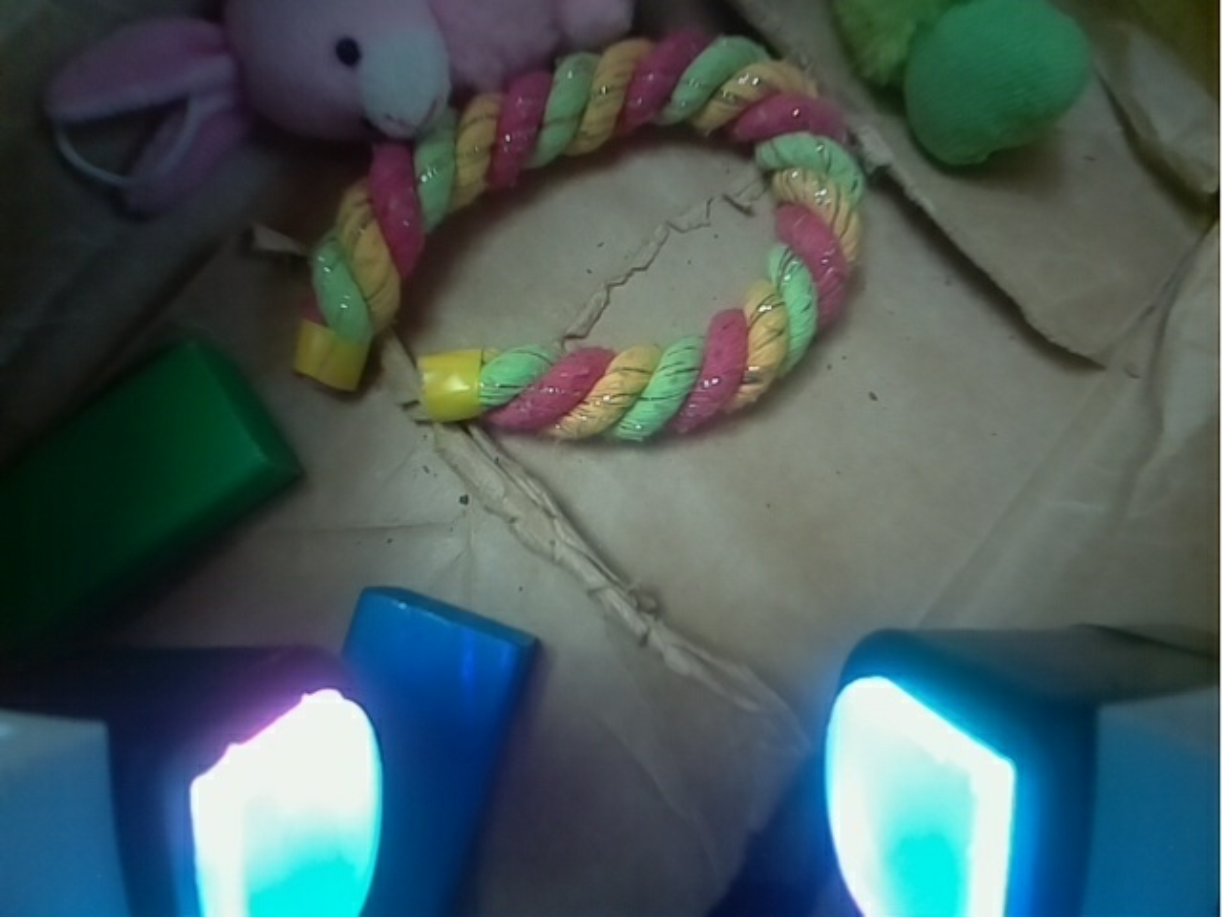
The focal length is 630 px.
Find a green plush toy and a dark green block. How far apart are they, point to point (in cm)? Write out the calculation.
Green plush toy: at (986, 71), depth ≈ 12.5 cm
Dark green block: at (176, 453), depth ≈ 12.4 cm
Difference across the image ≈ 18.9 cm
Depth difference = 12.5 - 12.4 = 0.1 cm
Distance = sqrt(difference across the image^2 + depth difference^2) = sqrt(18.9^2 + 0.1^2) = 18.9 cm
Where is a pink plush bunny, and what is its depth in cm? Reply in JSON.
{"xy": [329, 67], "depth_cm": 11.6}
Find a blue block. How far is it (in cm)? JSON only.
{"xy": [440, 669], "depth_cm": 11.8}
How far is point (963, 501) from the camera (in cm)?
14.6
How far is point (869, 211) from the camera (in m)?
0.158
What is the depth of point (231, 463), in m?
0.124
